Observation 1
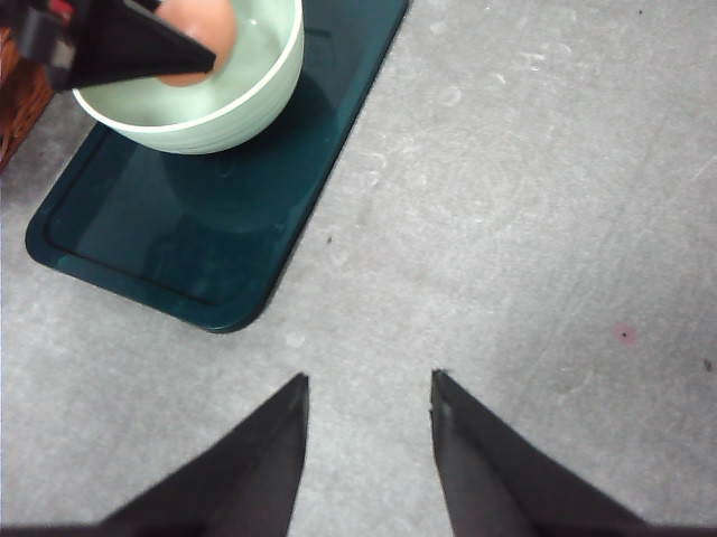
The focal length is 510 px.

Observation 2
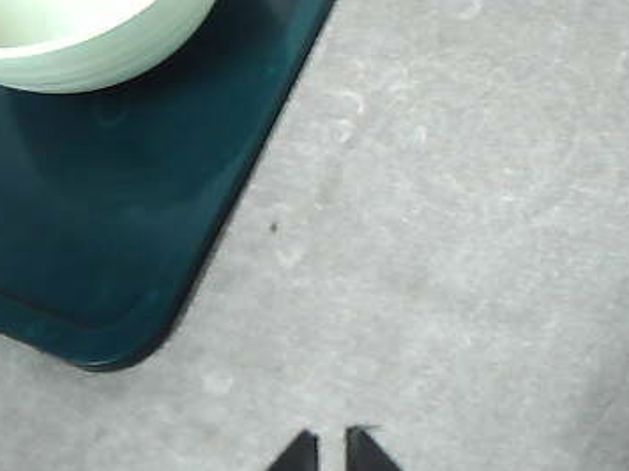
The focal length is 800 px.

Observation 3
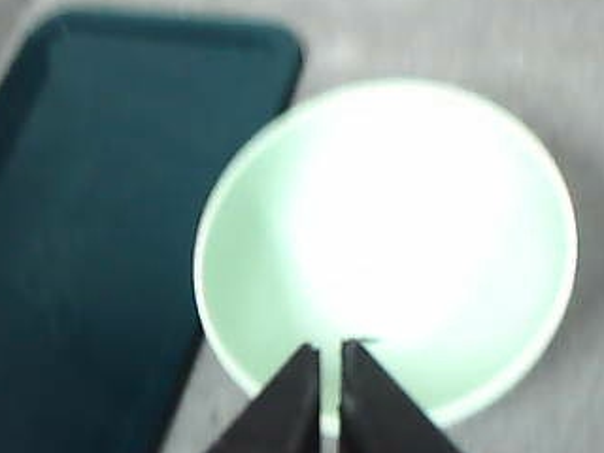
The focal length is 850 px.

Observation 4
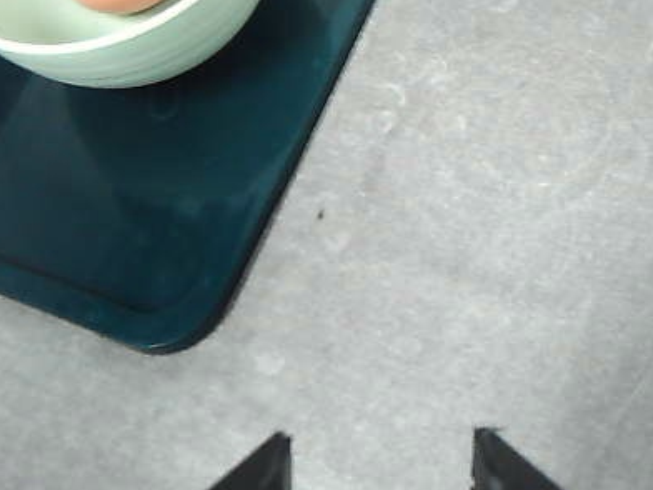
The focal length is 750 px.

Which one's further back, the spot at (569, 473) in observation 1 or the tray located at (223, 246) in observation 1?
the tray located at (223, 246) in observation 1
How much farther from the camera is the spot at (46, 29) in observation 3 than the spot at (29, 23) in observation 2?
0.138 m
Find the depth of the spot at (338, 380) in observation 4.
about 0.260 m
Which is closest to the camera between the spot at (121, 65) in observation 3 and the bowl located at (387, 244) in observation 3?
the bowl located at (387, 244) in observation 3
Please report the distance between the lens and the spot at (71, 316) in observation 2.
about 0.281 m
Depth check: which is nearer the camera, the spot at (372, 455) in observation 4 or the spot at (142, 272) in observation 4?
the spot at (372, 455) in observation 4
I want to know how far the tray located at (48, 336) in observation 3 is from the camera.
about 0.380 m
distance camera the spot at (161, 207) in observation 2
about 0.294 m
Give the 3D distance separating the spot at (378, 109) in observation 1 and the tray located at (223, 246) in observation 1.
about 0.127 m
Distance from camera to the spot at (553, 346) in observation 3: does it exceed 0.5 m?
no
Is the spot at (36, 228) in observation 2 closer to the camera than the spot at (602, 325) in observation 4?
no
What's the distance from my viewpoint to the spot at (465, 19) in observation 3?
about 0.406 m
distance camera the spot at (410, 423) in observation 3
about 0.099 m
